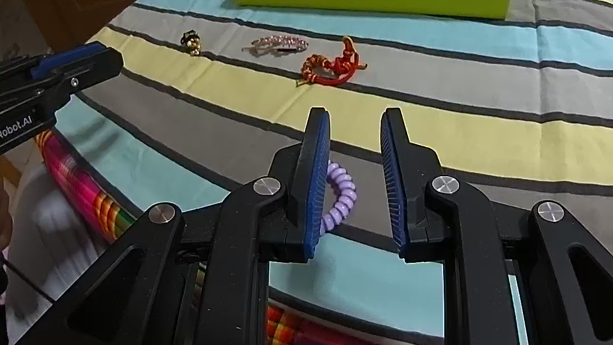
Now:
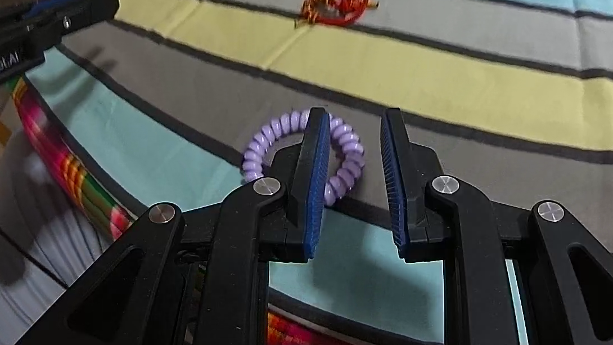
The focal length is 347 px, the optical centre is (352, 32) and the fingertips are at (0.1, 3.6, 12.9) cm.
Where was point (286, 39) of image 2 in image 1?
[290, 96]
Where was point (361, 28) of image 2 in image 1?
[353, 87]
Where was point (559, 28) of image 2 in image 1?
[523, 79]
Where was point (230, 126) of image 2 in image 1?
[247, 171]
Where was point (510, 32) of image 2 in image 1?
[480, 85]
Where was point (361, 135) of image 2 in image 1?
[353, 176]
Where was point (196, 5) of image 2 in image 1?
[208, 64]
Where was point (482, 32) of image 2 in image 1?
[455, 87]
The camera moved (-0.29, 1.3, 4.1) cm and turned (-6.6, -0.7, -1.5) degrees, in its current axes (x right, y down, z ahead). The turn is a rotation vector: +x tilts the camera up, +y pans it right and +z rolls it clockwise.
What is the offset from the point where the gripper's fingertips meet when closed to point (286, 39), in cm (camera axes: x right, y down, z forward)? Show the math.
In image 1: (290, 96)
Lens distortion: too large to triangulate
Depth by eye ~ 21.1 cm
Right of the camera = (x - centre x) * depth / focal length = (286 - 352) * 21.1 / 347 = -4.0 cm
Down from the camera = (y - centre y) * depth / focal length = (39 - 32) * 21.1 / 347 = 0.4 cm
Offset = (right, down, depth) - fingertips = (-4.0, 0.4, 21.1) - (0.1, 3.6, 12.9) = (-4.1, -3.2, 8.2) cm
Between the fingers? no
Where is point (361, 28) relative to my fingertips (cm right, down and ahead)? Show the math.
In image 1: (353, 87)
Lens distortion: small
With the camera's turn undone = (353, 87) rotated by (6.6, 0.7, 1.5) degrees = (356, 47)
Disparity in y = 47 - 28 = 19 px
Pixels from centre = 47 - 32 = 15 px
Depth = (focal length * move down - pixels from centre * move ahead) / disparity = (347 * 1.3 - 15 * 4.1) / 19 = (451.1 - 61.5) / 19 = 389.6 / 19 = 20.5 cm
Right of the camera = (x - centre x) * depth / focal length = (361 - 352) * 20.5 / 347 = 0.5 cm
Down from the camera = (y - centre y) * depth / focal length = (28 - 32) * 20.5 / 347 = -0.2 cm
Offset = (right, down, depth) - fingertips = (0.5, -0.2, 20.5) - (0.1, 3.6, 12.9) = (0.4, -3.8, 7.6) cm
Between the fingers? no
